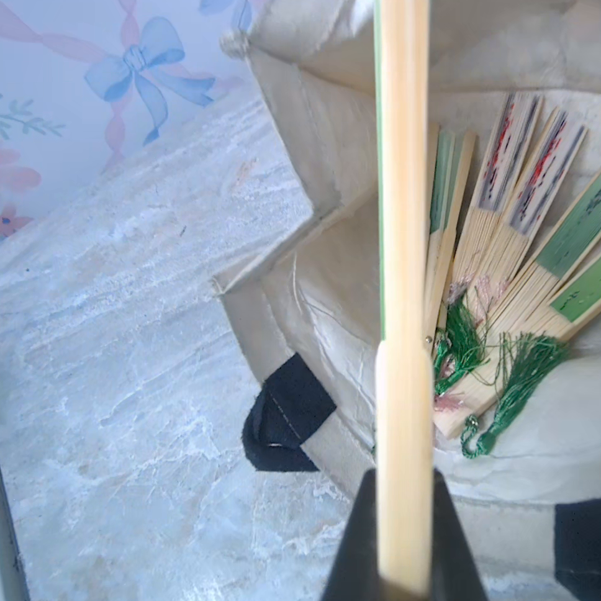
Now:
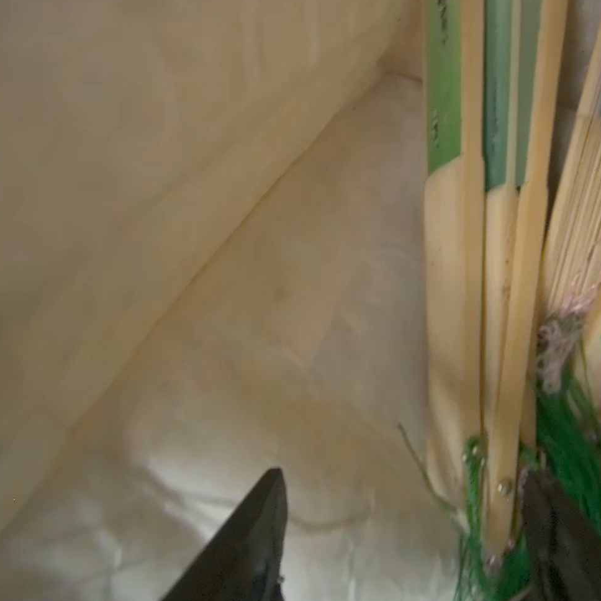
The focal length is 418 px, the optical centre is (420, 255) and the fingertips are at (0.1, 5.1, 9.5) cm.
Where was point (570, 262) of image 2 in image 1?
[464, 261]
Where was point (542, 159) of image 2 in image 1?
[454, 220]
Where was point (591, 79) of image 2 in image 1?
[475, 194]
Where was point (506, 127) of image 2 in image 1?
[441, 208]
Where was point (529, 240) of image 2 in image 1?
[447, 250]
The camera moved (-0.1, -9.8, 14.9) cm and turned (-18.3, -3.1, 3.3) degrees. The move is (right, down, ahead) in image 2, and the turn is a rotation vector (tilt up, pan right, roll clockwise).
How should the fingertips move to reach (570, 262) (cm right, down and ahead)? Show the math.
In image 1: (464, 261)
Lens distortion: small
Without the rotation = (464, 261) rotated by (18.3, 3.1, -3.3) degrees = (486, 119)
Shift in y = 119 - 262 = -143 px
Pixels from centre = 119 - 255 = -136 px
Depth = (focal length * move down - pixels from centre * move ahead) / shift = (418 * (-9.8) - (-136) * 14.9) / (-143) = (-4096.4 - (-2026.4)) / (-143) = -2070 / (-143) = 14.5 cm
Right of the camera = (x - centre x) * depth / focal length = (570 - 420) * 14.5 / 418 = 5.2 cm
Down from the camera = (y - centre y) * depth / focal length = (262 - 255) * 14.5 / 418 = 0.2 cm
Offset = (right, down, depth) - fingertips = (5.2, 0.2, 14.5) - (0.1, 5.1, 9.5) = (5.1, -4.9, 5.0) cm
Between the fingers? no
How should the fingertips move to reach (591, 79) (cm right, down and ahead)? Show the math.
In image 1: (475, 194)
Lens distortion: small
Without the rotation = (475, 194) rotated by (18.3, 3.1, -3.3) degrees = (497, 40)
Shift in x = 497 - 591 = -94 px
Pixels from centre = 497 - 420 = 77 px
Depth = (focal length * move right - pixels from centre * move ahead) / shift = (418 * (-0.1) - 77 * 14.9) / (-94) = (-41.8 - 1147.3) / (-94) = -1189.1 / (-94) = 12.6 cm
Right of the camera: about 5.2 cm
Down from the camera: about -5.0 cm
Offset = (right, down, depth) - fingertips = (5.2, -5.0, 12.6) - (0.1, 5.1, 9.5) = (5.1, -10.1, 3.1) cm
Between the fingers? no
